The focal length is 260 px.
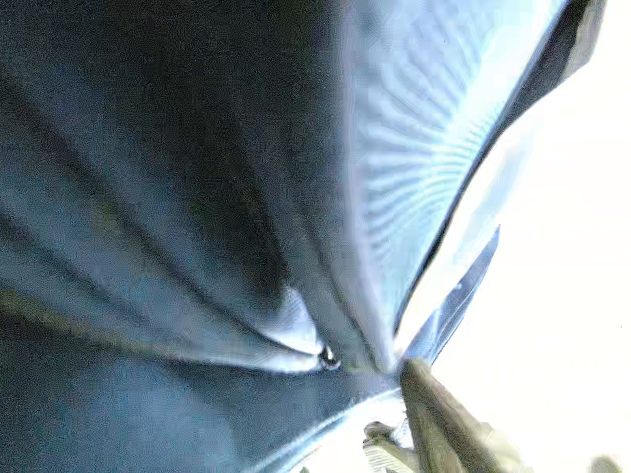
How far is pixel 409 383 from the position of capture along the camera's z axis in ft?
0.335

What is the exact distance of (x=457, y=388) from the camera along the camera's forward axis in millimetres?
673

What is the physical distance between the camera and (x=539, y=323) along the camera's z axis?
60.3cm

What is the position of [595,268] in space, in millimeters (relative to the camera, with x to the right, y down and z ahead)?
(535, 56, 566)

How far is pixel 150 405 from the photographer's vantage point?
6.8 cm

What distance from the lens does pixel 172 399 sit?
0.073m

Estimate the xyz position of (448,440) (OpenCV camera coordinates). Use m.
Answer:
(0.038, 0.056, 0.083)

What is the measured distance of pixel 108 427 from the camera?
0.064 m

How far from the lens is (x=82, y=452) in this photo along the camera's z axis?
5.8 cm

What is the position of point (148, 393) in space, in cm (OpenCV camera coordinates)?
(-4.6, 4.0, 6.9)

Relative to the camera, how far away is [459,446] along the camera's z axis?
0.077 m

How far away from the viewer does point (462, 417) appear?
0.076 m
